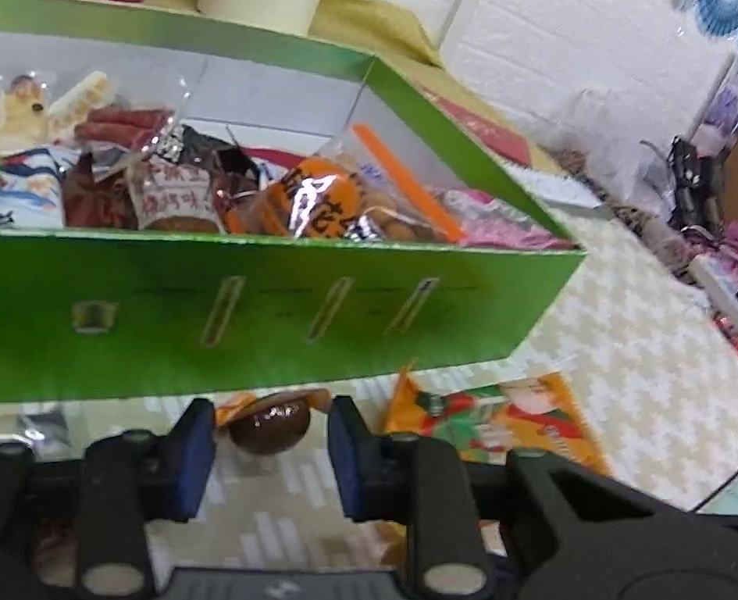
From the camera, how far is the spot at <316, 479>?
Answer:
Roughly 188 mm from the viewpoint.
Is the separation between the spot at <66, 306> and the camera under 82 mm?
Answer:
No
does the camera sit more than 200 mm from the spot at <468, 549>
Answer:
No
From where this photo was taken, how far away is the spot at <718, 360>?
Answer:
Around 415 mm.
